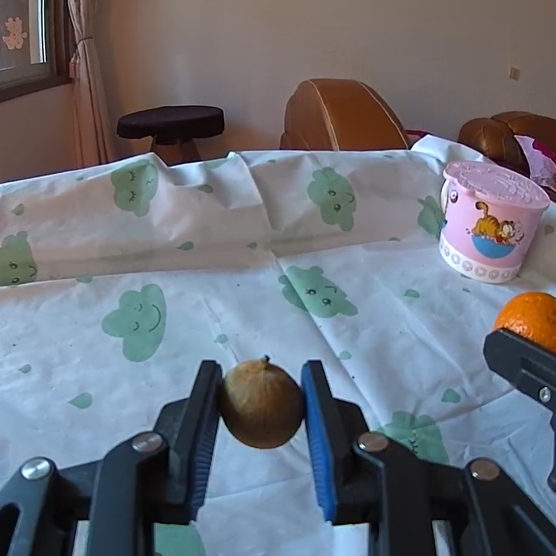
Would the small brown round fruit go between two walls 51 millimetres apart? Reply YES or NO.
YES.
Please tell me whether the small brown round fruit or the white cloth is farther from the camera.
The white cloth.
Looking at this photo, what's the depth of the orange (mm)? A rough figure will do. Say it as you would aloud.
One hundred fourteen millimetres.
